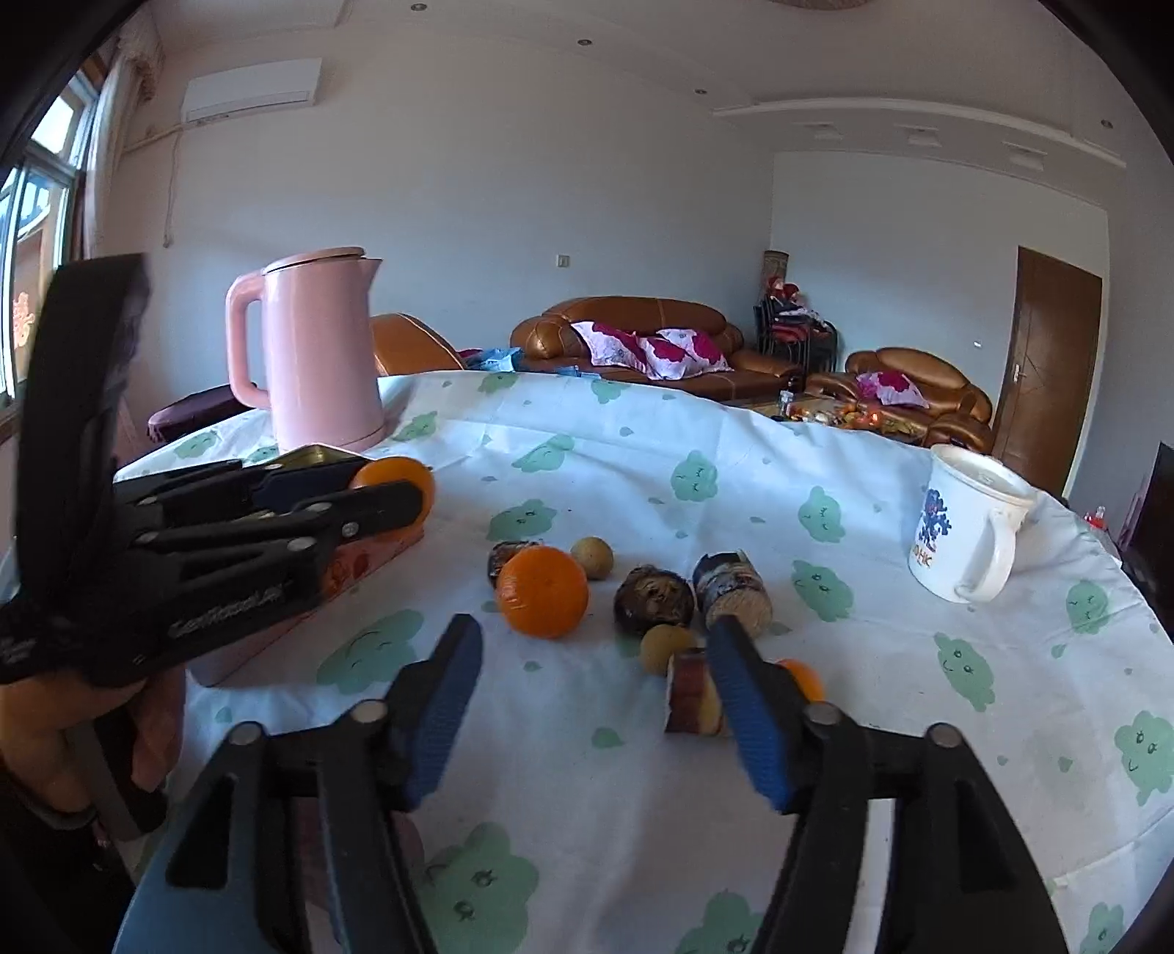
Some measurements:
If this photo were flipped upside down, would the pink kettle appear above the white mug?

no

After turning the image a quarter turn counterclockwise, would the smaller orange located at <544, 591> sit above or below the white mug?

below

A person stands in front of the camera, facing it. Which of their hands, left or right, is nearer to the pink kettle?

right

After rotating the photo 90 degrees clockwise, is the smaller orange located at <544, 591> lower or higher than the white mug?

higher

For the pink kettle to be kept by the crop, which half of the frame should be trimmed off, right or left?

right

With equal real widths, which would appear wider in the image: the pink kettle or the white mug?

the white mug

